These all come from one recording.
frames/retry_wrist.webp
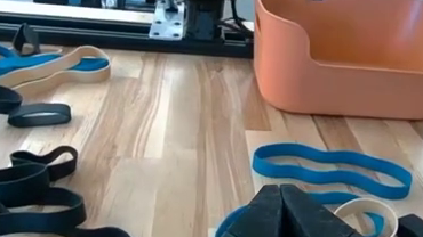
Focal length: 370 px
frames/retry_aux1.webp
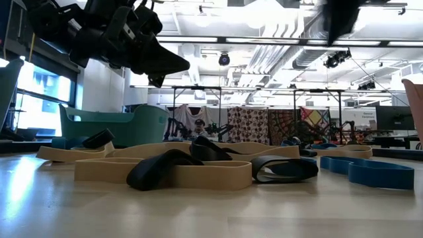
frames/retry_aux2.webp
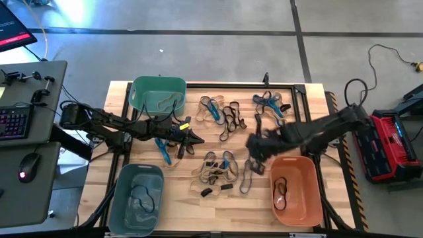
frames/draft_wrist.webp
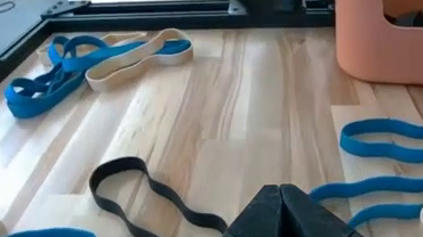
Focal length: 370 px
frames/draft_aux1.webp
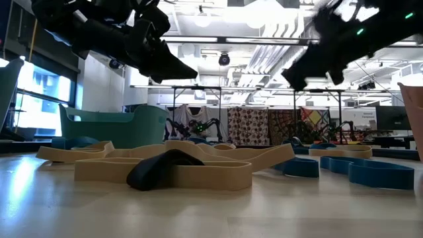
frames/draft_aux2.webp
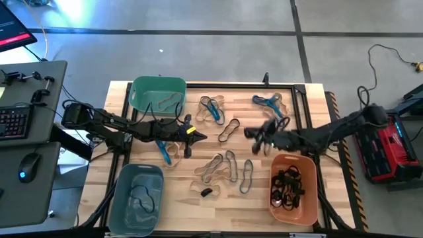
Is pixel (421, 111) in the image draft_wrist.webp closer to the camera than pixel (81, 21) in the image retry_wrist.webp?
Yes.
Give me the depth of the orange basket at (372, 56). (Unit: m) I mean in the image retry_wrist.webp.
0.572
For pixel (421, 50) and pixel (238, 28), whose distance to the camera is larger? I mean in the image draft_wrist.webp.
pixel (238, 28)
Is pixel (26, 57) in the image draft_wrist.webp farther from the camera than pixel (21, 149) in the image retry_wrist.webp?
Yes.
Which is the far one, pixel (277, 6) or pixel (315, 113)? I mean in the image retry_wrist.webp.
pixel (277, 6)
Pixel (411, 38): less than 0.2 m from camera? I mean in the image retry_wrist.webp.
No.
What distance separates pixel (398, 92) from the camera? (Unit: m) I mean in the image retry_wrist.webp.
0.427
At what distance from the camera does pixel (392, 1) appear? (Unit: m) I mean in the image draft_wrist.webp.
0.495
